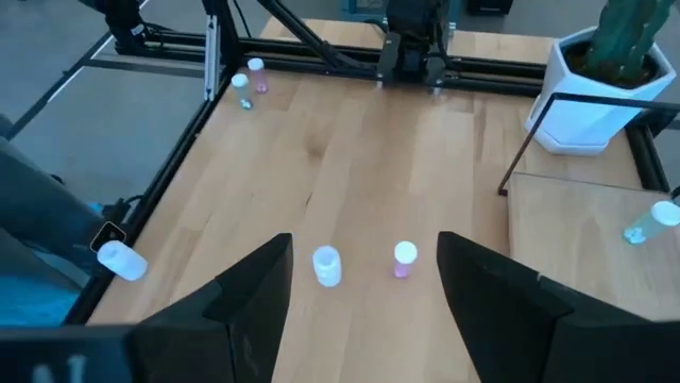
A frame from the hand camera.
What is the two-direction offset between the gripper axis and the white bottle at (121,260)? Left: 28.7 cm and down: 18.2 cm.
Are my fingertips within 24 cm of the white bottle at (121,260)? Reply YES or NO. NO.
